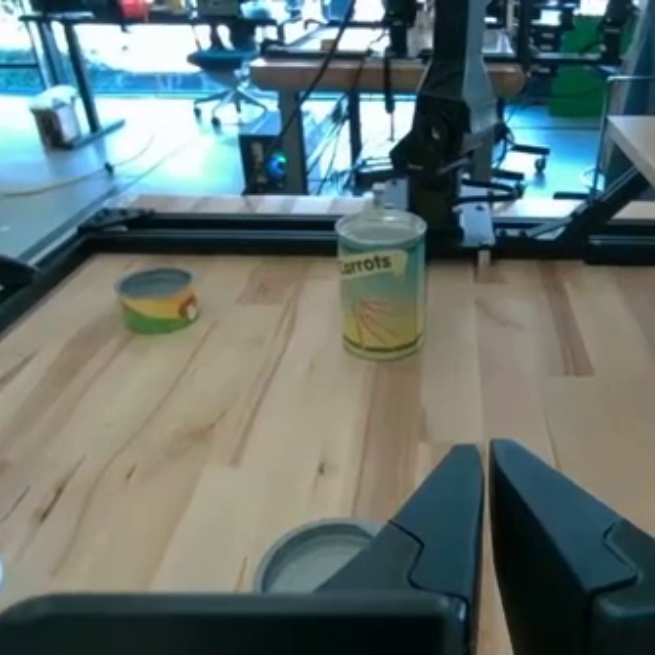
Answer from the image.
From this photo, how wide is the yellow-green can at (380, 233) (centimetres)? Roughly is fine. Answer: 6 cm
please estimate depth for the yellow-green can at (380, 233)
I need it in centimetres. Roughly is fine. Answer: 46 cm
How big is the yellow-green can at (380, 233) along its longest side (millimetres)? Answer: 113 mm
